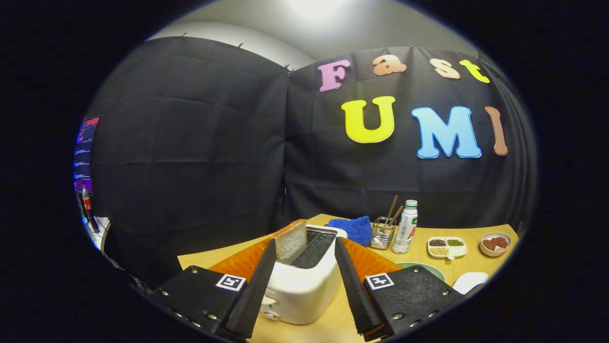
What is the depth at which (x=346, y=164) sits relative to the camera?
2.918ft

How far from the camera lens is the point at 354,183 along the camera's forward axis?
853 mm

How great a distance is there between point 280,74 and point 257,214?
132.2 centimetres

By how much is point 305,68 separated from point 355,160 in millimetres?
1060

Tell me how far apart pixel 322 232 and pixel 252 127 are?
0.929 m

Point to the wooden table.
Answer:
(477, 268)

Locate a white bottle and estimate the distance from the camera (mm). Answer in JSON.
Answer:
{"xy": [406, 233], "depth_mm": 379}

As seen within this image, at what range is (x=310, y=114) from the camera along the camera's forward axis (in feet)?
3.494

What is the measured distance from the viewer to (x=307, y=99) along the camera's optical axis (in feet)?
3.567

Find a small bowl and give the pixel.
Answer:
[495,243]

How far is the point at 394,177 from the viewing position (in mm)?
713

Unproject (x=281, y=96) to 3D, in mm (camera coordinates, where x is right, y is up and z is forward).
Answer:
(-189, 701, 1155)

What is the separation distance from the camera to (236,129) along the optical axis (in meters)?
0.899

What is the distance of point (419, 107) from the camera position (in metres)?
0.611

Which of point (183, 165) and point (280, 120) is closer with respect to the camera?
point (183, 165)

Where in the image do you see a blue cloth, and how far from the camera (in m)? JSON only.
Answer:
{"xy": [353, 228], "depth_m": 0.520}

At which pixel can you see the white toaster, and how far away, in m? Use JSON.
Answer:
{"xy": [303, 283], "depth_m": 0.127}

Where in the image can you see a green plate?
[435,270]

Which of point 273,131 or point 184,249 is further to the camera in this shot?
point 273,131

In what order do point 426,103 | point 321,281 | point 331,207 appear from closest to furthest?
point 321,281 → point 426,103 → point 331,207

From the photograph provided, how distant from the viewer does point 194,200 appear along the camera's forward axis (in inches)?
27.65

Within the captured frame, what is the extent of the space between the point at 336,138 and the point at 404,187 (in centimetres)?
51.2

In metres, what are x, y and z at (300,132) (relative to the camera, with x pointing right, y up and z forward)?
(-0.027, 0.322, 1.110)
